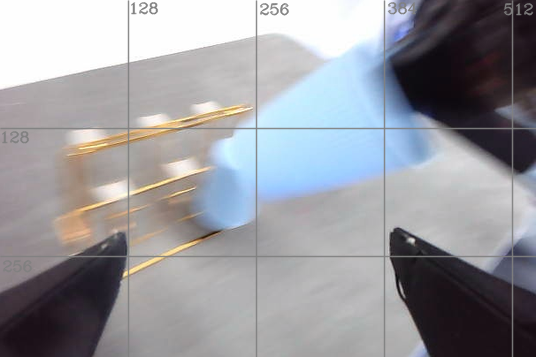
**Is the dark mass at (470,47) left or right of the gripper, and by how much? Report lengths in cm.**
right: 12.7 cm

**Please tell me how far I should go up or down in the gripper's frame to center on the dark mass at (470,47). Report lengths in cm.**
up: 5.2 cm

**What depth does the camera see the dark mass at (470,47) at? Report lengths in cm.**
24.4 cm

